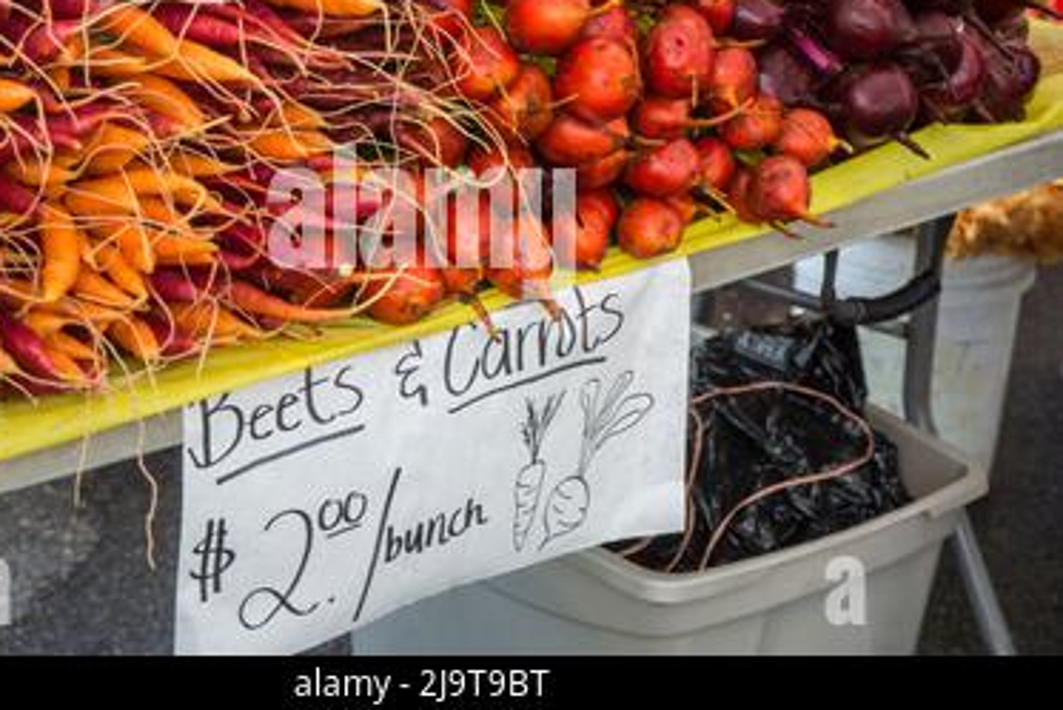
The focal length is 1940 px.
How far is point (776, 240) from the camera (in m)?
1.616
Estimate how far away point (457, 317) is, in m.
1.467
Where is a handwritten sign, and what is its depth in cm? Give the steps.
Location: (434, 469)
Endpoints: (178, 583), (685, 360)
Apparent span = √((685 - 178)² + (583 - 360)²) = 554 px
Real span ≈ 42.4 cm
Depth = focal length × real span / apparent span = 1940 × 42.4 / 554 = 148.5 cm
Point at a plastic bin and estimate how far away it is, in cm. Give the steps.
Location: (713, 594)
Endpoints: (360, 651), (981, 491)
Apparent span = √((981 - 360)² + (651 - 491)²) = 641 px
Real span ≈ 57.8 cm
Depth = focal length × real span / apparent span = 1940 × 57.8 / 641 = 174.9 cm
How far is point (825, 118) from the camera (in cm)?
164.9
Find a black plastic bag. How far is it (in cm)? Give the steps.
Location: (776, 449)
Endpoints: (702, 568), (847, 329)
Apparent span = √((847 - 702)² + (568 - 329)²) = 280 px
Real span ≈ 26.6 cm
Depth = focal length × real span / apparent span = 1940 × 26.6 / 280 = 184.3 cm
